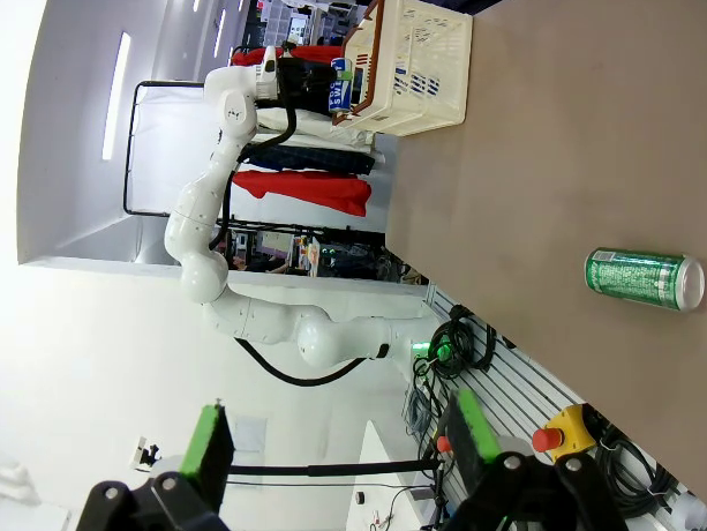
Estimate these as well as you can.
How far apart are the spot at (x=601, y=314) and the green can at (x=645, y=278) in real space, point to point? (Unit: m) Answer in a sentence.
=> The segment joining the spot at (x=601, y=314) and the green can at (x=645, y=278) has a length of 0.118 metres.
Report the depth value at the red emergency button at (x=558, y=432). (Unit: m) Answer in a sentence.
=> In camera coordinates, the red emergency button at (x=558, y=432) has a depth of 0.556 metres.
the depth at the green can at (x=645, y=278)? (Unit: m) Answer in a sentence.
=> The camera's distance to the green can at (x=645, y=278) comes out to 0.325 metres.
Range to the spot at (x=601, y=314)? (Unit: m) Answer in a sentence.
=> Measured from the camera, the spot at (x=601, y=314) is 0.431 metres away.
